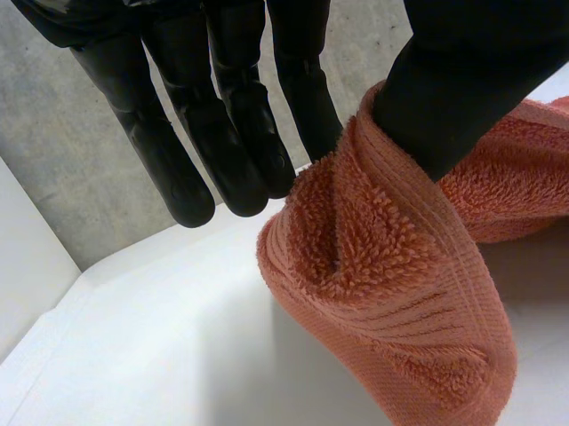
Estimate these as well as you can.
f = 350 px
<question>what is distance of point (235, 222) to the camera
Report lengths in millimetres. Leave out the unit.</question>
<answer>500</answer>
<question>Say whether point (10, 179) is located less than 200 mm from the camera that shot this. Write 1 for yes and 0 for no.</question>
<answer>0</answer>
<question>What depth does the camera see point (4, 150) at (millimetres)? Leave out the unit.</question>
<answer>555</answer>
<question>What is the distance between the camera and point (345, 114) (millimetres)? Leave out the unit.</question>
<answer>662</answer>
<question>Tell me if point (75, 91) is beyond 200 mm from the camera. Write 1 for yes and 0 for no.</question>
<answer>1</answer>
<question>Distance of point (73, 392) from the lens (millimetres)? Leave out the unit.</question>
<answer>264</answer>
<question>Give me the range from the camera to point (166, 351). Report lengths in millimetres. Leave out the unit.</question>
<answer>267</answer>
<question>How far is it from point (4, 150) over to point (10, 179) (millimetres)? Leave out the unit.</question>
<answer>56</answer>
